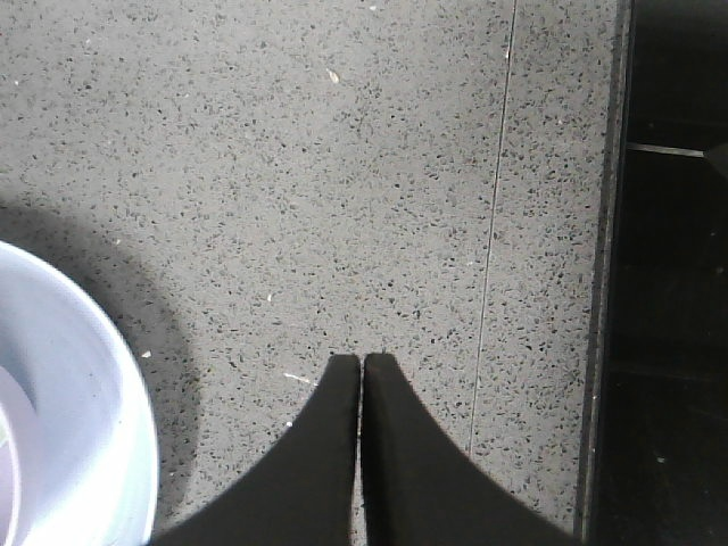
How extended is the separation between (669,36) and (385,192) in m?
0.170

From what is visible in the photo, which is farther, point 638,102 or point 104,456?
point 638,102

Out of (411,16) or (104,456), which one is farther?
(411,16)

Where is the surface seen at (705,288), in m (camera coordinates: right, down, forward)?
(0.170, 0.016, 0.282)

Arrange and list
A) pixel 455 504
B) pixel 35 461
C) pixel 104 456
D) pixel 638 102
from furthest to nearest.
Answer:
pixel 638 102, pixel 104 456, pixel 35 461, pixel 455 504

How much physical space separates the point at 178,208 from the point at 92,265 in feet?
0.169

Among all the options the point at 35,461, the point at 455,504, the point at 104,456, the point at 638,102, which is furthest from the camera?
the point at 638,102

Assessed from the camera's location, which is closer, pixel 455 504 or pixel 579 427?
pixel 455 504

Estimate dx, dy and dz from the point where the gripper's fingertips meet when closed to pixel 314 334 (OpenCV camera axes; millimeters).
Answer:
(-26, 10, 164)

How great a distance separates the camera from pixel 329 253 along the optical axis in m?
0.289

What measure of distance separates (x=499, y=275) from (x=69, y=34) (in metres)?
0.261

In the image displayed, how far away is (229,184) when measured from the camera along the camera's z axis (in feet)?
0.960

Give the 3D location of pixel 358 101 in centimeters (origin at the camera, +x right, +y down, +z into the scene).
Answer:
(-0.3, -8.2, 29.8)

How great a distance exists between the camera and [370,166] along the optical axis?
0.294 meters

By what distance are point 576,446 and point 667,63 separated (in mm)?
203

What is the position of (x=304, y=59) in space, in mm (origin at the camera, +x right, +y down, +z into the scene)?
(-32, -105, 300)

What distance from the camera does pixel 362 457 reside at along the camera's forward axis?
0.109 m

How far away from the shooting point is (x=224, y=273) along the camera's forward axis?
0.288 m

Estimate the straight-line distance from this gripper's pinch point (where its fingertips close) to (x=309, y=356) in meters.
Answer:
0.167

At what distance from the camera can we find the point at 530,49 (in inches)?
11.84

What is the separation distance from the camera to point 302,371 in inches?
11.13

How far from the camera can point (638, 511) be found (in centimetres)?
27.2

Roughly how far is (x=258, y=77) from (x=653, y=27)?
21.0cm

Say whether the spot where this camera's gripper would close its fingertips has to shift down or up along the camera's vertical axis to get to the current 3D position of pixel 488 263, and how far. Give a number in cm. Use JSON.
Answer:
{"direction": "up", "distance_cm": 2.7}

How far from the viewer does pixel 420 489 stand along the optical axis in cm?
6.9

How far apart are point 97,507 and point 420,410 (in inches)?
9.55

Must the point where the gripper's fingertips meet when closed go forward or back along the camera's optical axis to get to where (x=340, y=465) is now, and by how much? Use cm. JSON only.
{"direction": "back", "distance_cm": 4.5}
